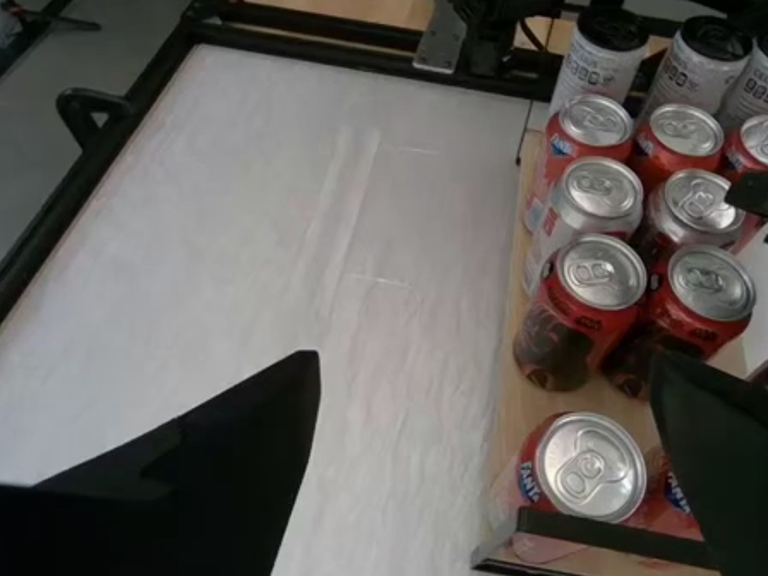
Suppose you drive the end effector forward by 500 mm. Would you still come up short of the red aluminium soda can @ (696, 312)? Write 1 for yes and 0 for no. 0
Compared with the jaws, is the red aluminium soda can @ (696, 312) on the left or the right? Tell me briefly. Right for the red aluminium soda can @ (696, 312).
